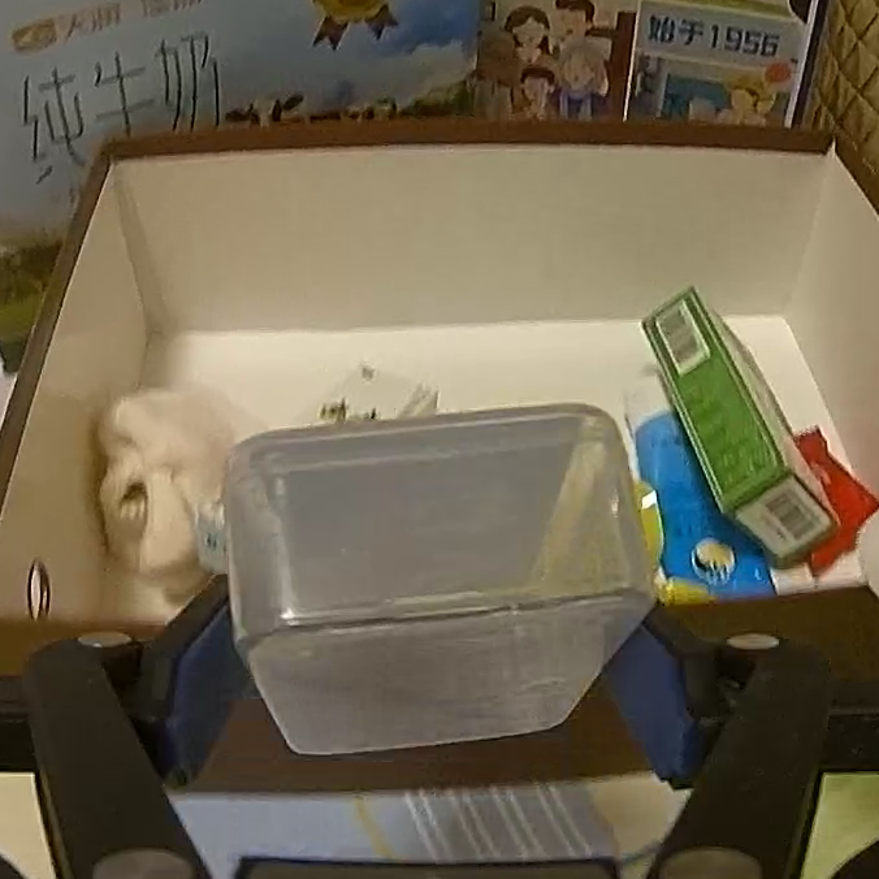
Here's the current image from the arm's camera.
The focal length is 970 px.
<question>Suppose the robot wants the white cloth at <156, 466> dead centre in its view. Should it rotate the camera left or right?</question>
<answer>Left.</answer>
<question>Moving the green carton at <731, 431> away from the photo's centre by pushing: which side is the pusher on, left or right?</question>
<answer>Left.</answer>
